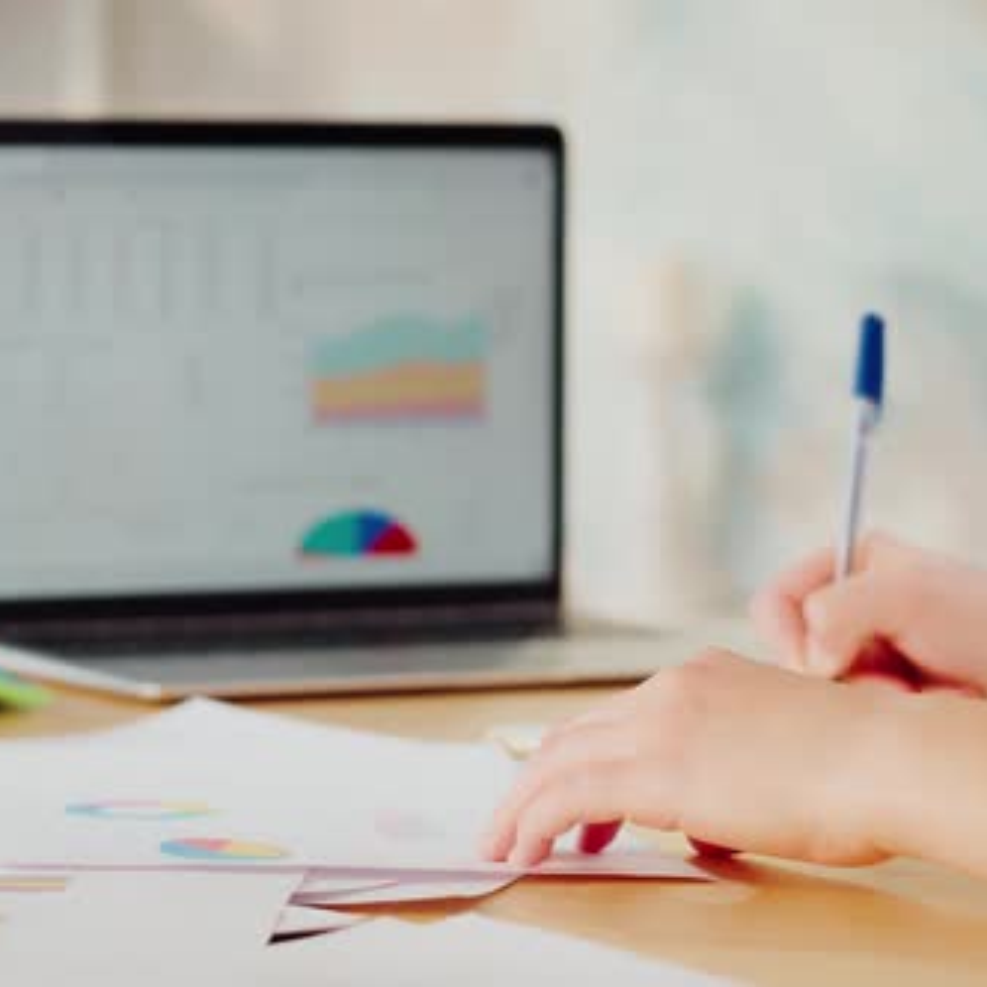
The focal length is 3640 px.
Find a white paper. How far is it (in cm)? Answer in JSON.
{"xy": [257, 798], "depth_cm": 121.5}
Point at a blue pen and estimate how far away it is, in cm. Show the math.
Location: (863, 432)
Edges: (842, 578), (875, 313)
Apparent size = √((875 - 842)² + (578 - 313)²) = 267 px
True size ≈ 10.4 cm
Depth = focal length × true size / apparent size = 3640 × 10.4 / 267 = 141.8 cm
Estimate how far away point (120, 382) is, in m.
1.627
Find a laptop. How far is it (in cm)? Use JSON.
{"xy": [248, 405], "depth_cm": 164.4}
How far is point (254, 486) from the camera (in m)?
1.644
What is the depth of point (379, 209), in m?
1.672
